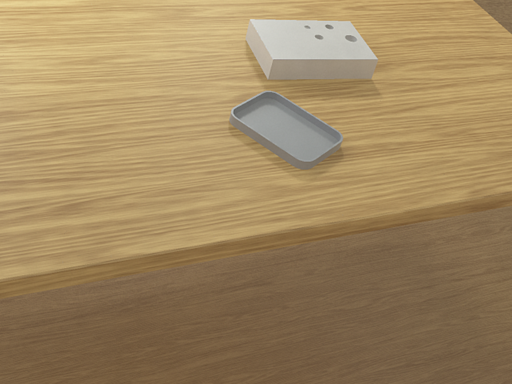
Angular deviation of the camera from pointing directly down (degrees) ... 50
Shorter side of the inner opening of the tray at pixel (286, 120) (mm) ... 93
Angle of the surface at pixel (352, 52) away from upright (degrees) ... 90
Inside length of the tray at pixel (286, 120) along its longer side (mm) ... 133
